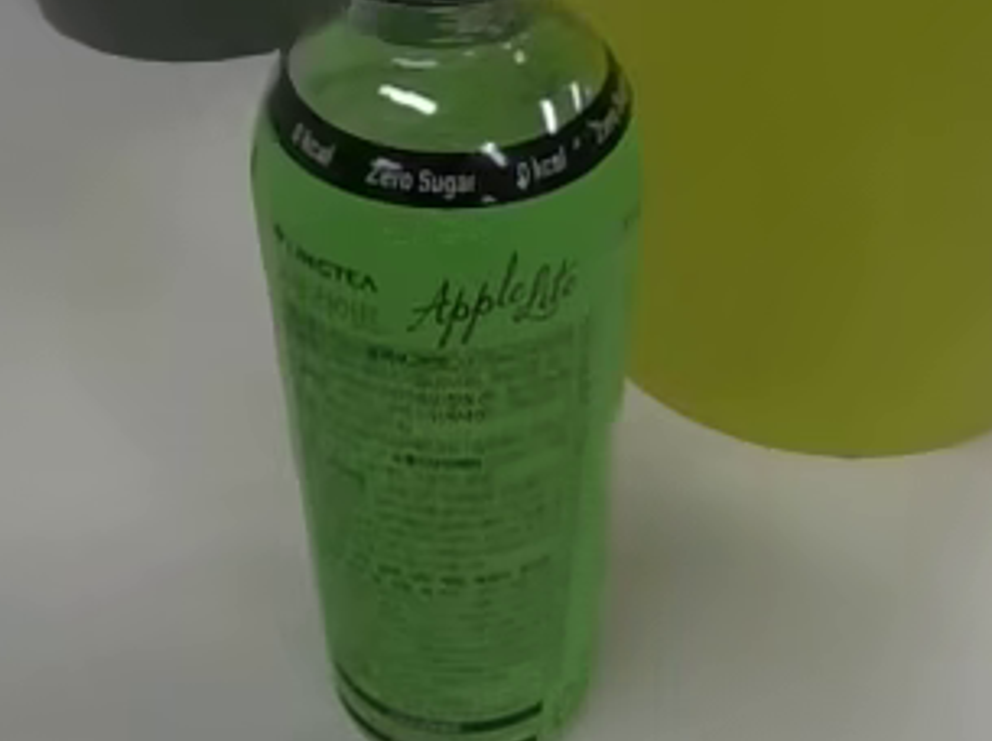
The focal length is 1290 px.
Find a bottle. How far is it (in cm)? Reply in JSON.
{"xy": [450, 212], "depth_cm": 17.9}
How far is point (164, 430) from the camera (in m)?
0.376
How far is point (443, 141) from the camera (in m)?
0.177
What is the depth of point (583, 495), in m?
0.237
